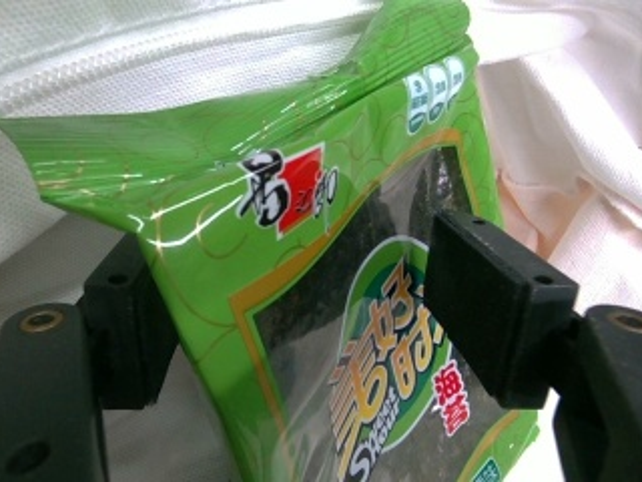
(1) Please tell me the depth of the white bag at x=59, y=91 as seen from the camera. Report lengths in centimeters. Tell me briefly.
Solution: It's roughly 7 cm from the lens.
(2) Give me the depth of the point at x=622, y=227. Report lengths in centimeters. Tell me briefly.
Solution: That's 16 cm.
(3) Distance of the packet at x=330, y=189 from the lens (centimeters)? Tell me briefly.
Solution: The packet at x=330, y=189 sits about 6 cm away.
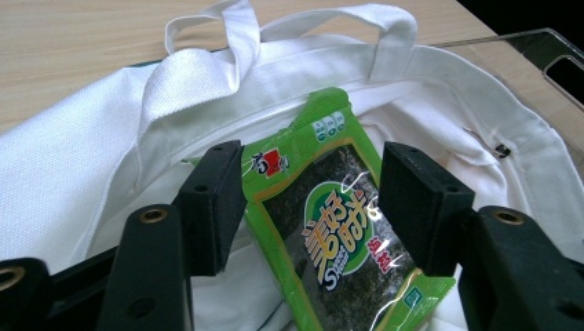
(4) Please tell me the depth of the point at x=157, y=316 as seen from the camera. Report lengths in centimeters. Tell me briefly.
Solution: It's roughly 5 cm from the lens.
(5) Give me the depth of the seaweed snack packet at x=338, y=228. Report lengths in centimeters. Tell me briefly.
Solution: That's 16 cm.
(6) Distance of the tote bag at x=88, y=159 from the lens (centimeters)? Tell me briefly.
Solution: The tote bag at x=88, y=159 sits about 12 cm away.
